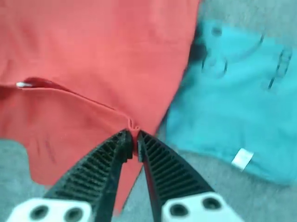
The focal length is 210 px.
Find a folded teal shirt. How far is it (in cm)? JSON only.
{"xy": [241, 107], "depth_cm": 22.5}
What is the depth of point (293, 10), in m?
0.240
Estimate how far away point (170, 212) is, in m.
0.073
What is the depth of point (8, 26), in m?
0.213
